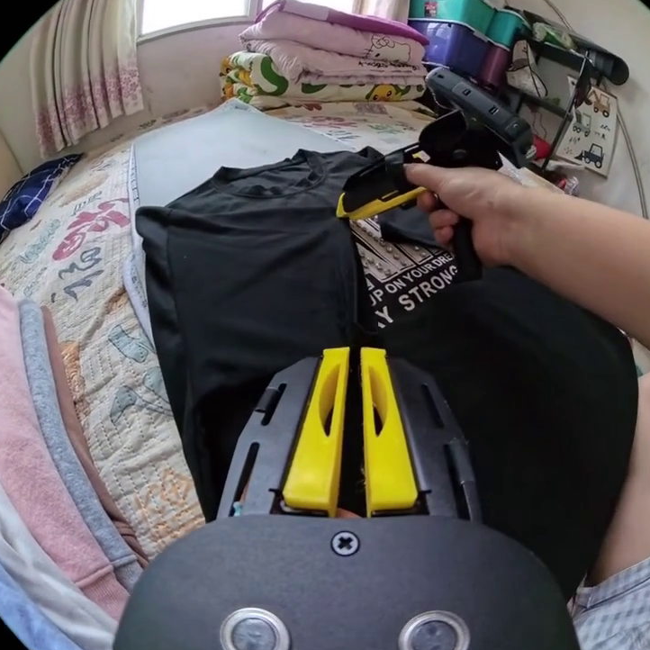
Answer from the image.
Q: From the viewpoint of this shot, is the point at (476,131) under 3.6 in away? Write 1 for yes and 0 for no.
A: 0
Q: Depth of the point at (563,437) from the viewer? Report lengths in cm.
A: about 16.8 cm
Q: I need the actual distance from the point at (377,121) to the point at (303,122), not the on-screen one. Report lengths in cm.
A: about 28.8 cm
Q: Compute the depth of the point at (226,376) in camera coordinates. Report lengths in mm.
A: about 192 mm
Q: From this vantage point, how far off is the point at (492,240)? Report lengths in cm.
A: about 16.3 cm
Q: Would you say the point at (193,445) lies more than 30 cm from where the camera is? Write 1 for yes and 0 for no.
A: 0
